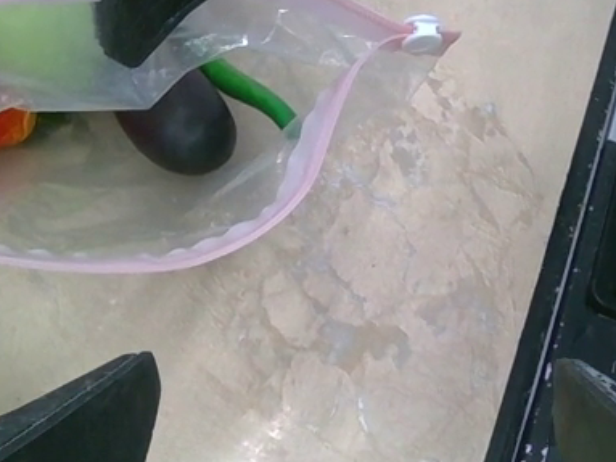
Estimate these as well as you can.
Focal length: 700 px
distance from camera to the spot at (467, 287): 36.9 centimetres
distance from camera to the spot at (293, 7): 26.9 centimetres
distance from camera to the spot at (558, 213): 40.1 centimetres
